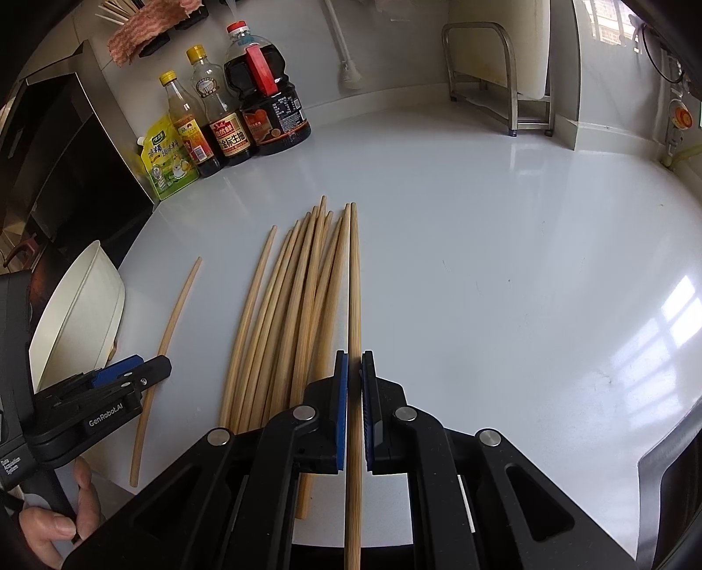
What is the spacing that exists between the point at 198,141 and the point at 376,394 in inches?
20.60

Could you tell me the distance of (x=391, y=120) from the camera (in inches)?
14.49

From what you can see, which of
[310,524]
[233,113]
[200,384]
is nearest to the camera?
[310,524]

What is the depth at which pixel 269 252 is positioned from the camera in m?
0.230

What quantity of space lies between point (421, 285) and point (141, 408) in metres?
0.202

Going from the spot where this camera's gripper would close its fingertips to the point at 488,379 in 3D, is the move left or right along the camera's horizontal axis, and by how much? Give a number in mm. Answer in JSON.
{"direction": "right", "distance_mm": 70}

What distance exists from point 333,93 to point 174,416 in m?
0.543

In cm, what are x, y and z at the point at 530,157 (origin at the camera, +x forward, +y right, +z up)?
(23.2, 20.7, 16.6)

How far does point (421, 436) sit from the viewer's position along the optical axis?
67 mm

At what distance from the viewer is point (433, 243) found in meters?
0.189

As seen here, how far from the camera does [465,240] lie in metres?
0.183

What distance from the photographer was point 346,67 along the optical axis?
0.348 m

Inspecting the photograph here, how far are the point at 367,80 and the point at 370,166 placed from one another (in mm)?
274

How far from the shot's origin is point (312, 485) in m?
0.114

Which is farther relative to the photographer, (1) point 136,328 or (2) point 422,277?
(1) point 136,328

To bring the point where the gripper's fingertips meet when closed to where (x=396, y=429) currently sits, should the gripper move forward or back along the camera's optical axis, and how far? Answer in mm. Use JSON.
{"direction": "back", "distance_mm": 55}

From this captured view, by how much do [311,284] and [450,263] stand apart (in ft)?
0.313

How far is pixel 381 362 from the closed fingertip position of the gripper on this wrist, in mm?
23

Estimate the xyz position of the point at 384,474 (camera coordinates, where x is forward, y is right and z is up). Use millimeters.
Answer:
(67, 9, -51)

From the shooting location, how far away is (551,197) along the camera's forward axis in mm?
188

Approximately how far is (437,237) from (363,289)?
70 mm

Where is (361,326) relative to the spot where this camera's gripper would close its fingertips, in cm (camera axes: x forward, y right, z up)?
(3.4, 0.4, 2.0)

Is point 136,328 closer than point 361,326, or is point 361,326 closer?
point 361,326

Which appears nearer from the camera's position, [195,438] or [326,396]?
[326,396]

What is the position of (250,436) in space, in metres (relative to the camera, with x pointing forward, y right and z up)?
(0.073, -0.032, -0.043)

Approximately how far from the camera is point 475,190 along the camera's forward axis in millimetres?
214

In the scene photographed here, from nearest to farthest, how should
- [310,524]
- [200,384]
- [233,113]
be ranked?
[310,524]
[200,384]
[233,113]
